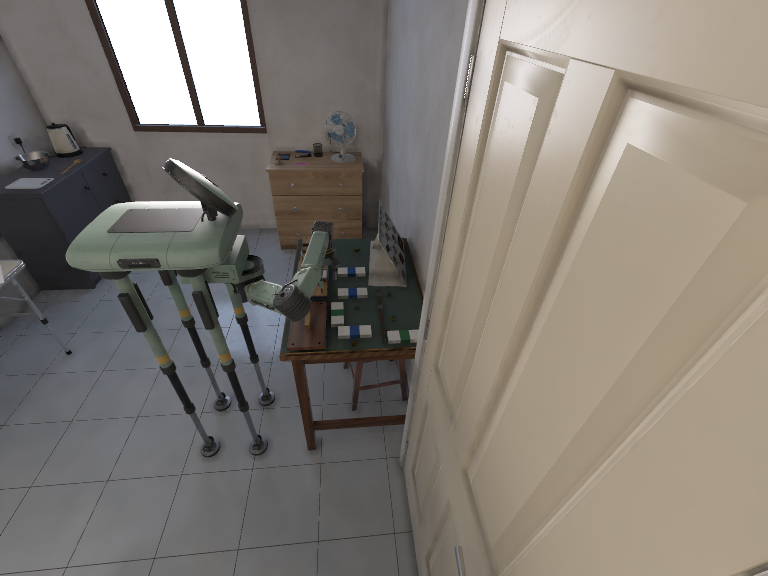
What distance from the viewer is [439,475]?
111.2 cm

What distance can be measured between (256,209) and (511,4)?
337.9cm

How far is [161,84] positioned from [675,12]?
3584 mm

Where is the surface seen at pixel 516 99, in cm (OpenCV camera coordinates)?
(20.9, -29.8, 56.2)

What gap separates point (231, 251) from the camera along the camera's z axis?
1301mm

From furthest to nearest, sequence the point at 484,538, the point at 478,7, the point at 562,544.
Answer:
the point at 484,538 → the point at 478,7 → the point at 562,544

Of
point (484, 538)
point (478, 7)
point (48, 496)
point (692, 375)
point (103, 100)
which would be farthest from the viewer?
point (103, 100)

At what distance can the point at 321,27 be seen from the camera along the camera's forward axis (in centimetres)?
270.5

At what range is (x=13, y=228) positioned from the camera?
248.4 cm

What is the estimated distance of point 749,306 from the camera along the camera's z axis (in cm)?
25.2

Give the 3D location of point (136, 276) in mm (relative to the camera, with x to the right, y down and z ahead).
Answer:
(-2098, -97, 3011)

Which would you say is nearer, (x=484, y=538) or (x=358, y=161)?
(x=484, y=538)

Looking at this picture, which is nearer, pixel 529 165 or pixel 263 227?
pixel 529 165

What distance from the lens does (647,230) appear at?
326 mm

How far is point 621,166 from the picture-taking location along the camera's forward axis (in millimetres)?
354

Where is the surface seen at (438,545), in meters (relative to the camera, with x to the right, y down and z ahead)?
(0.182, 0.861, 1.188)

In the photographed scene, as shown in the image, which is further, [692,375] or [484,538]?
[484,538]

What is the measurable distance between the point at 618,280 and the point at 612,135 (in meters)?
0.154

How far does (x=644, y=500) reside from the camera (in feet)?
1.095

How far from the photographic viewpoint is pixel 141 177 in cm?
326.8

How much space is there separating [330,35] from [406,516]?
3257mm

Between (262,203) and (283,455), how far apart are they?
248.6 cm

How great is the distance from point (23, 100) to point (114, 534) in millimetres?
3175
